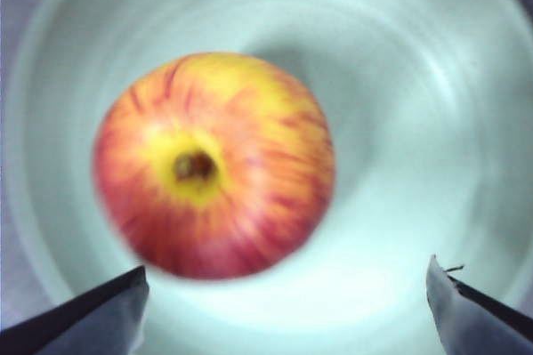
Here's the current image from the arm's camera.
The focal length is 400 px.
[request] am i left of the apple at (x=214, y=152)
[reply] Nope.
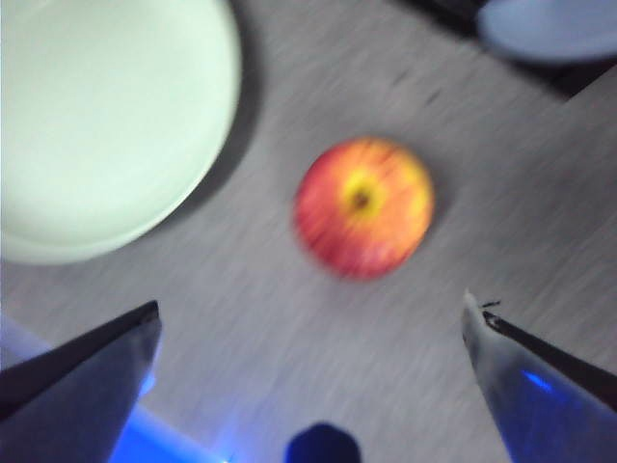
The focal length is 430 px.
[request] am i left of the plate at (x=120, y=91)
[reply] Nope.
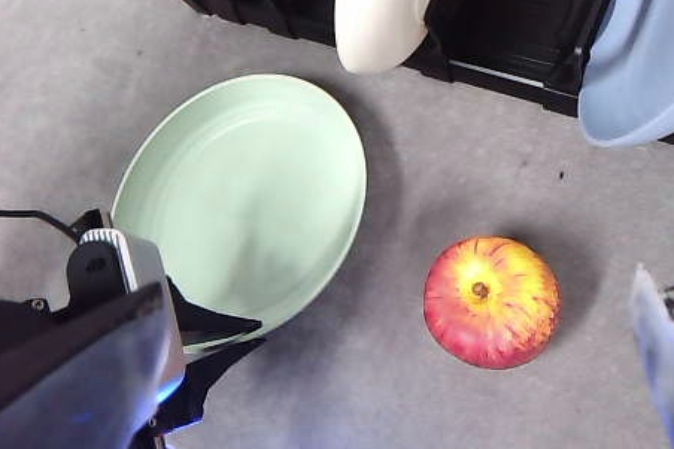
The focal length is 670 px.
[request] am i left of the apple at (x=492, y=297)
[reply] Yep.
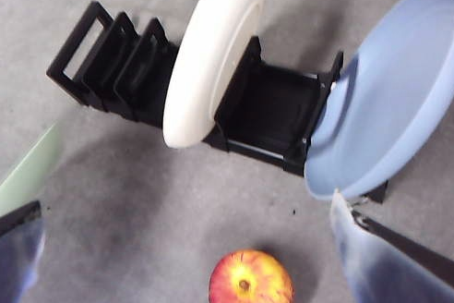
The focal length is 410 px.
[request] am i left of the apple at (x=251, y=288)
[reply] Yep.
